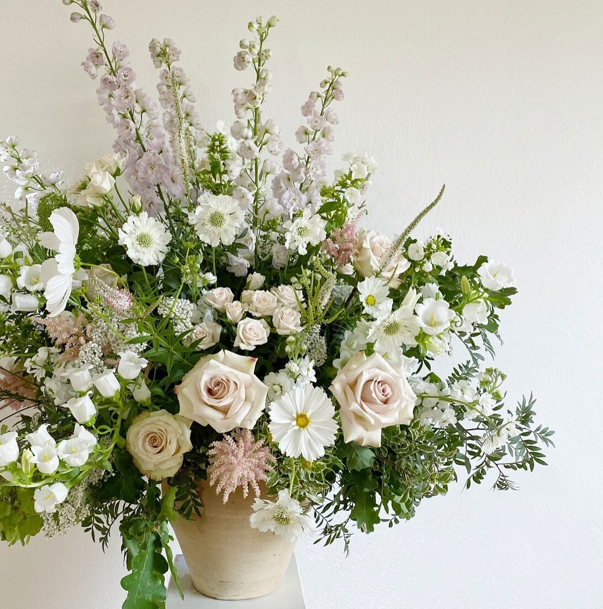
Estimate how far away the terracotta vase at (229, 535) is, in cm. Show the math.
Opposite edges: (177, 541), (294, 542)
True span ≈ 16.3 cm
Apparent span = √((294 − 177)² + (542 − 541)²) = 117 px
Focal length ≈ 600 px
Distance from the camera = focal length × true span ÷ apparent span = 600 × 16.3 ÷ 117 = 83.6 cm
